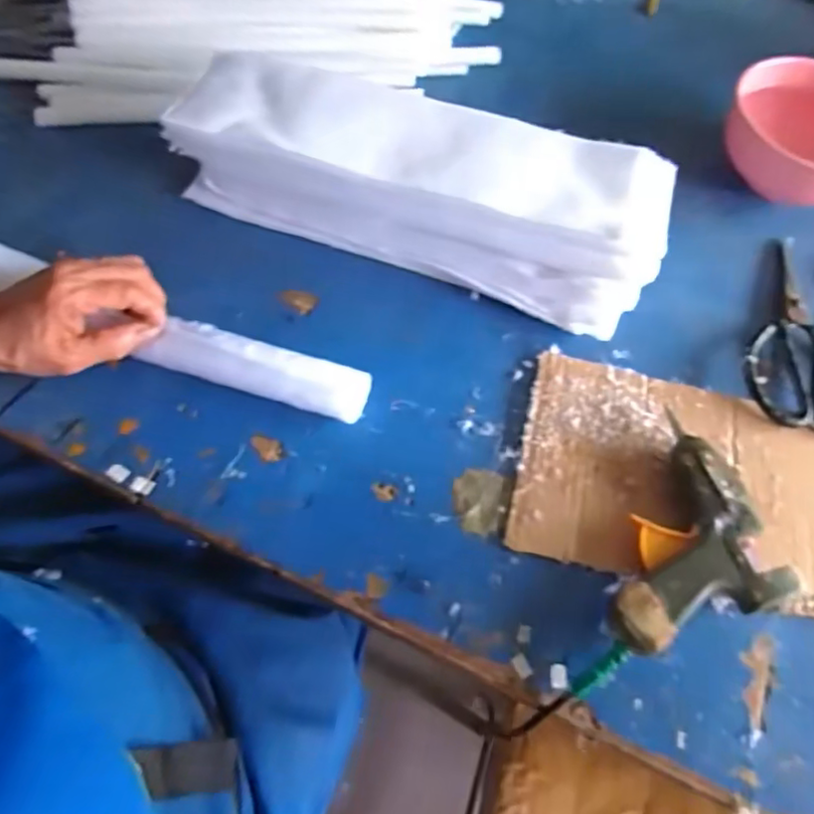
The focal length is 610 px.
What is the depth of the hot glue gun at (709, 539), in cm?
38.6
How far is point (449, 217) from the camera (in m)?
0.422
